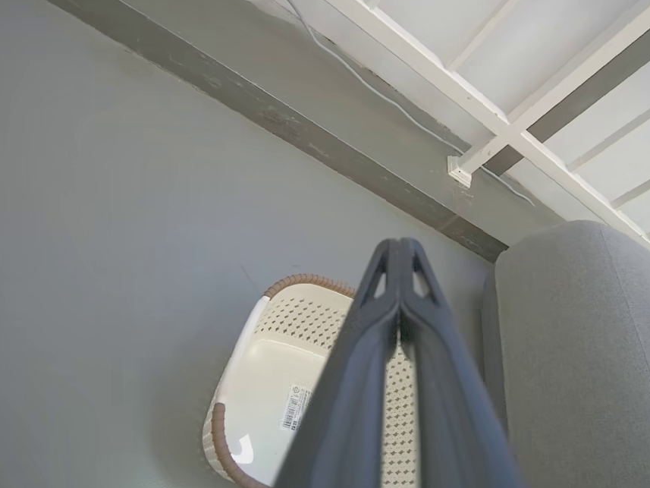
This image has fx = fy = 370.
Query: Estimate the camera's range to the seat at [584, 364].
Result: about 462 mm
Query: Which object, the point at [166, 250] or the point at [84, 13], has more distance to the camera?
Result: the point at [84, 13]
Query: What depth does the camera see the point at [600, 31] at?
Result: about 753 mm
Query: Which is the closer of the two, the point at [309, 127] or the point at [164, 160]?
Result: the point at [164, 160]
Query: distance the point at [600, 31] and the seat at [584, 364]
Result: about 792 mm
Query: Tell me if the point at [38, 454] is farther away than the point at [193, 13].
Result: no
Query: How distant is the point at [38, 454] from the point at [166, 250]?
Result: about 251 mm
Query: need distance the point at [193, 13] to the point at [309, 127]
Result: about 283 mm
